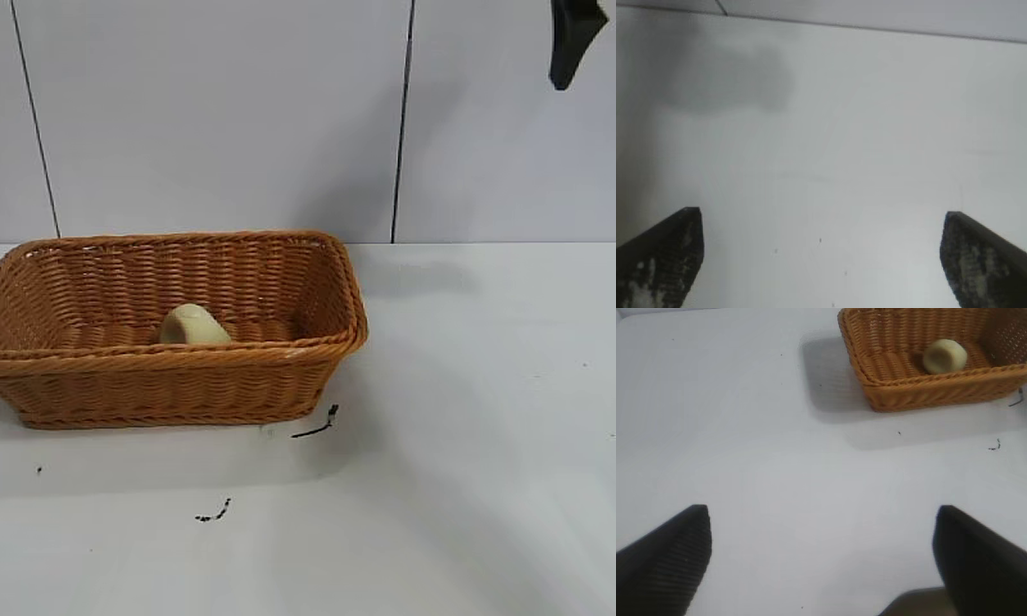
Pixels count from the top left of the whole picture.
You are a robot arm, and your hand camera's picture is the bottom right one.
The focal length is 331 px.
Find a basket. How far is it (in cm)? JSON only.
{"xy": [917, 391], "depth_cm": 38.8}
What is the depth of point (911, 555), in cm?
33.2
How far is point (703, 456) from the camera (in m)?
0.408
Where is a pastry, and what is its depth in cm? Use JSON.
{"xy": [944, 355], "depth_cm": 45.4}
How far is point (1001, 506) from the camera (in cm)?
36.5
